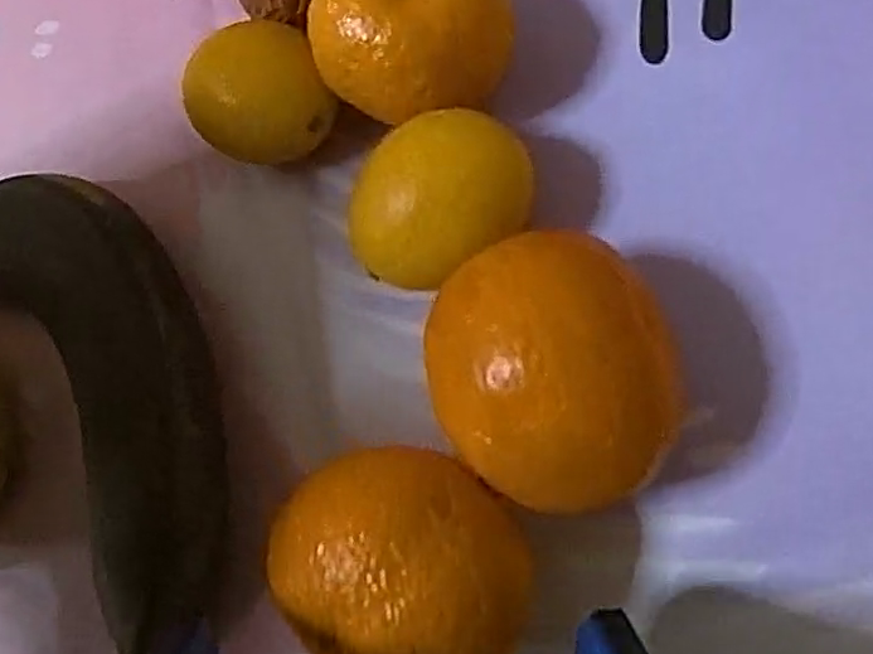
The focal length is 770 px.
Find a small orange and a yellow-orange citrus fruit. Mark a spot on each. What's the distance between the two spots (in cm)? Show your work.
Small orange: at (551, 355), depth ≈ 10.9 cm
Yellow-orange citrus fruit: at (410, 19), depth ≈ 12.8 cm
Gap in the image plane ≈ 6.7 cm
Depth gap = 12.8 - 10.9 = 1.9 cm
Total distance = sqrt(gap in the image plane^2 + depth gap^2) = sqrt(6.7^2 + 1.9^2) = 7.0 cm
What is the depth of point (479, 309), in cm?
11.6
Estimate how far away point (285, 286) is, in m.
0.168
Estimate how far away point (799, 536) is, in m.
0.128
